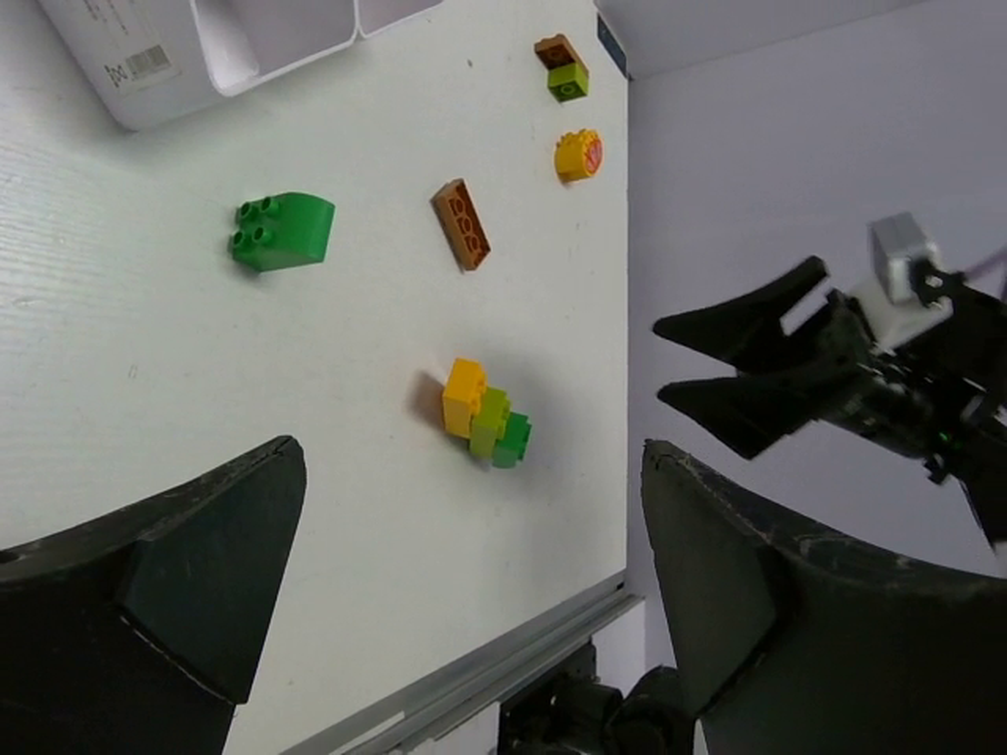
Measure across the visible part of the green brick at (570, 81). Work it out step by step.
Real span ≈ 4.0 cm
Opposite edges: (550, 88), (587, 76)
Apparent span = √((587 - 550)² + (88 - 76)²) = 39 px
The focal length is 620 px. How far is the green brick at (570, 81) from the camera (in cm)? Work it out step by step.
Depth = focal length × real span / apparent span = 620 × 4.0 / 39 = 63.6 cm
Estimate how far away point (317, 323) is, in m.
0.362
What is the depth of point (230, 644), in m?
0.109
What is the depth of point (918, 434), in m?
0.417
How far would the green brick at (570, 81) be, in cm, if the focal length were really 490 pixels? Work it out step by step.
Depth = focal length × real span / apparent span = 490 × 4.0 / 39 = 50.3 cm
